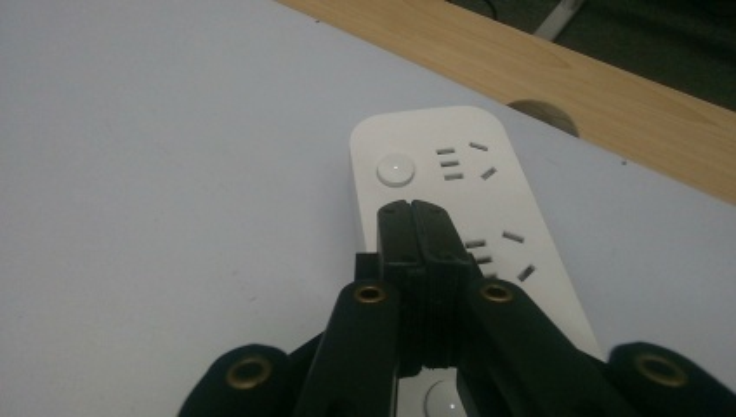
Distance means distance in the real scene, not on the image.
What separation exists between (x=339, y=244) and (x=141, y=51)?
176 mm

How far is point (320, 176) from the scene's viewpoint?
0.595 feet

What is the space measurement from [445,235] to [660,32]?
1.61 m

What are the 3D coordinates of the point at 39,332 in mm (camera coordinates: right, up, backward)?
(-127, -48, -145)

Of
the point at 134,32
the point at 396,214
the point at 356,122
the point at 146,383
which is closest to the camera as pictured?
the point at 396,214

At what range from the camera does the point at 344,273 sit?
0.16 meters

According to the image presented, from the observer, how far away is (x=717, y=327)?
5.86 inches

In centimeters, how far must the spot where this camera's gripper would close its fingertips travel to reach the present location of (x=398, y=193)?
3.4

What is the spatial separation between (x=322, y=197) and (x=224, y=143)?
6.0 centimetres

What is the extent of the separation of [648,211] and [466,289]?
15.3cm

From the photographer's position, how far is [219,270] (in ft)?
0.52

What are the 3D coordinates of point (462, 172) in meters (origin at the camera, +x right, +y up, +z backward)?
(0.038, 0.014, -0.149)

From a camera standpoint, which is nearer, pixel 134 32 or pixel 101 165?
pixel 101 165

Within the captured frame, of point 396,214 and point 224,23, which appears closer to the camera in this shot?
point 396,214

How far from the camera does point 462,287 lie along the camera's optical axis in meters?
0.07

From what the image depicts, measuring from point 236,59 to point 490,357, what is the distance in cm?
21.9

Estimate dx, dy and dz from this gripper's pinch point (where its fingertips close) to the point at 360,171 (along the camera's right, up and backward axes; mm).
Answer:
(-12, 21, -36)

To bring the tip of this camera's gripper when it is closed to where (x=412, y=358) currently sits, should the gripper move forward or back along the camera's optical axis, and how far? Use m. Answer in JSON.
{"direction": "back", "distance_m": 0.035}

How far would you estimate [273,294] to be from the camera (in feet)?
0.50

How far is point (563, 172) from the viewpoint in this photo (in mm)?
185

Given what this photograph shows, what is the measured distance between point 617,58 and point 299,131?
52.93 inches

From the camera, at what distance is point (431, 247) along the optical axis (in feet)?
0.26

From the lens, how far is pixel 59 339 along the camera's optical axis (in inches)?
5.67

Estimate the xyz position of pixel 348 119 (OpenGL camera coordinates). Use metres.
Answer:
(-0.010, 0.047, -0.200)

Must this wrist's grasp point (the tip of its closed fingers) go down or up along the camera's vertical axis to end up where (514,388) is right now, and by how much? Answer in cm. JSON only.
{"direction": "down", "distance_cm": 1.9}

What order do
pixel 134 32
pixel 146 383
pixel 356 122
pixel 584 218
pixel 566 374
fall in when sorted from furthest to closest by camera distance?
pixel 134 32, pixel 356 122, pixel 584 218, pixel 146 383, pixel 566 374

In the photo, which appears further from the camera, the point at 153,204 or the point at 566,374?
the point at 153,204
